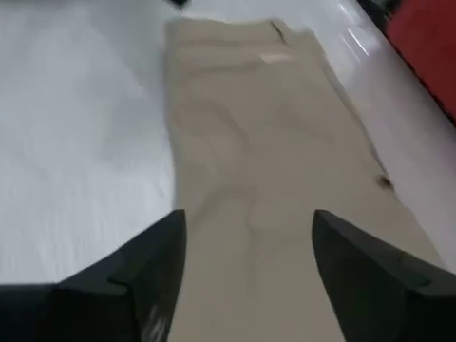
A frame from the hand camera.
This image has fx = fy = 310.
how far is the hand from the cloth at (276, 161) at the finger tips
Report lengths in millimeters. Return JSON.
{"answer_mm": 270}
